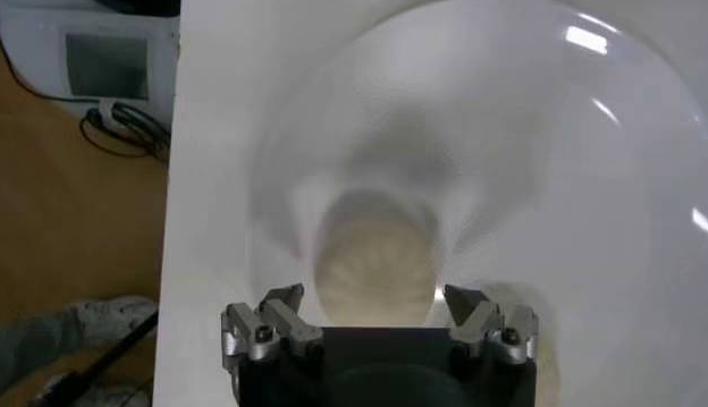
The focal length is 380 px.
Question: how far is it the point at (406, 293) to the point at (107, 242)
I need it in inches. Leave out the unit.
Answer: 42.6

Question: Compute the depth of the point at (247, 68) in camera coordinates. I need it in inches. Leave out the unit.
Answer: 10.4

Question: The point at (406, 293) — depth (inches)? Leave out the unit.
Answer: 8.4

Question: For the log: distance between the point at (564, 311) and the point at (486, 352) (inches)? Leave out the unit.
Answer: 5.6

Question: How much more depth does the point at (107, 242) have than the point at (486, 352) (inches)? Leave out the unit.
Answer: 34.5

